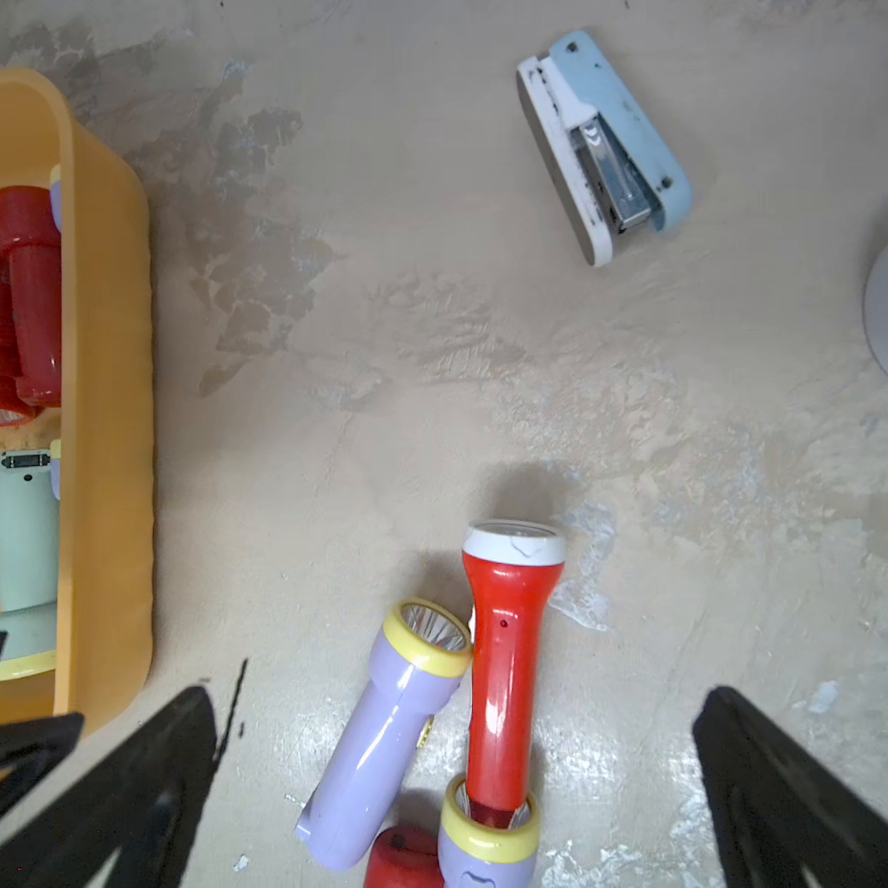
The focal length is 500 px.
If the robot exchanged the positions of the pale blue stapler at pixel 617,174 and the red flashlight at pixel 25,229, would the pale blue stapler at pixel 617,174 appear on the right or left of the red flashlight at pixel 25,229?
Answer:
Left
Is this statement true or false: the pale blue stapler at pixel 617,174 is not to the right of the lilac flashlight at pixel 419,658?
Answer:
False
Which of the lilac flashlight at pixel 419,658 or the red flashlight at pixel 25,229 would a right-to-left scan of the image pass over second?
Answer:
The red flashlight
